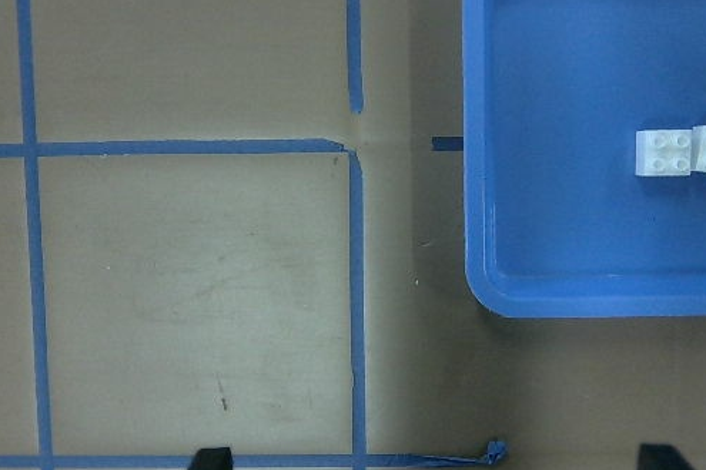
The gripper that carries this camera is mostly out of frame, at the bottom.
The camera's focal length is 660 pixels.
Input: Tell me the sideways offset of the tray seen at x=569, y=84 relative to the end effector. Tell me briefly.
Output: Approximately 117 millimeters to the right.
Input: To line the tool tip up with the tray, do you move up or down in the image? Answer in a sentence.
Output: Move the hand up.
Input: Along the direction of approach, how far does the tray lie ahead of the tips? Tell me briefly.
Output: 336 millimeters ahead.
